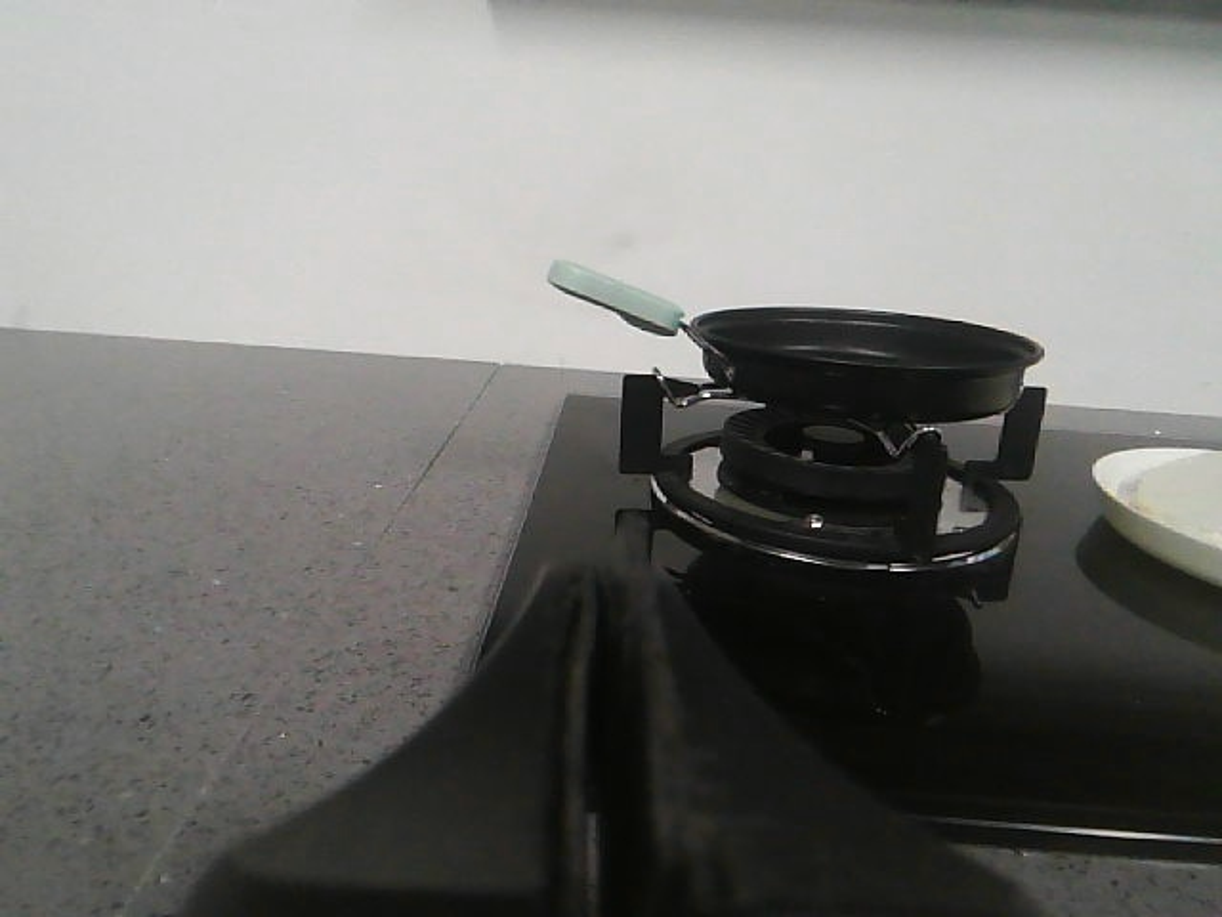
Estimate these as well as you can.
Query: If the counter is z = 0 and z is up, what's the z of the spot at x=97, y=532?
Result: 0.0 inches.
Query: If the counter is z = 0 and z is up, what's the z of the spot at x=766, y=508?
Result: 0.6 inches.
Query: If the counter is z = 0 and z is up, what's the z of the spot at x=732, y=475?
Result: 0.9 inches.
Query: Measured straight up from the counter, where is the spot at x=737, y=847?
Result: 5.2 inches.
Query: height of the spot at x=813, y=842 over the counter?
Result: 5.2 inches.
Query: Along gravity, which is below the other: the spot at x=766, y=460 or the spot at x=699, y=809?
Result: The spot at x=766, y=460.
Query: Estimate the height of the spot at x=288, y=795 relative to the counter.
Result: 0.0 inches.
